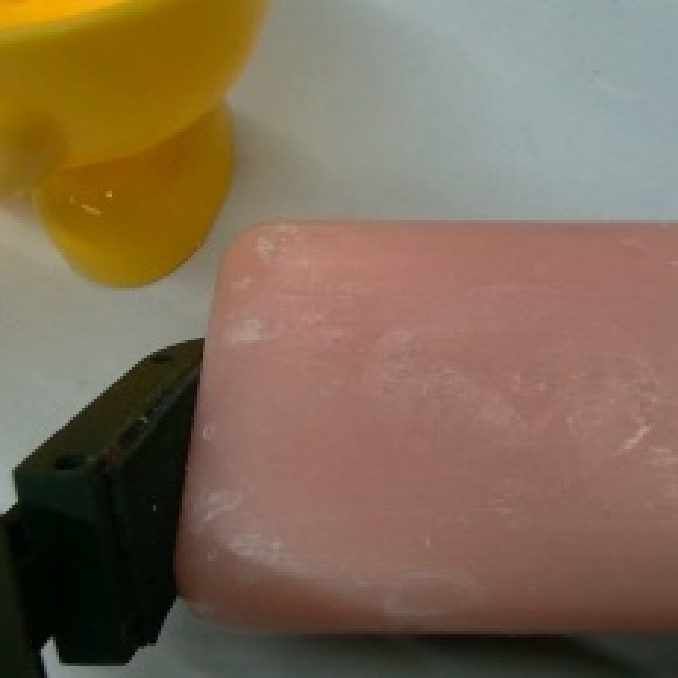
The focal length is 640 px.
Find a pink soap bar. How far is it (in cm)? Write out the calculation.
Position in the image: (509, 453)
Endpoints: (512, 224), (512, 632)
Size in pixels = 632 - 224 = 408 px
Actual size ≈ 4.6 cm
Distance from the camera = focal length · actual size / size in pixels = 640 · 4.6 / 408 = 7.2 cm
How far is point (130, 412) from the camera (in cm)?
7.2
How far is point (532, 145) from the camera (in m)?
0.127
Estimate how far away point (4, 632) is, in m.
0.050
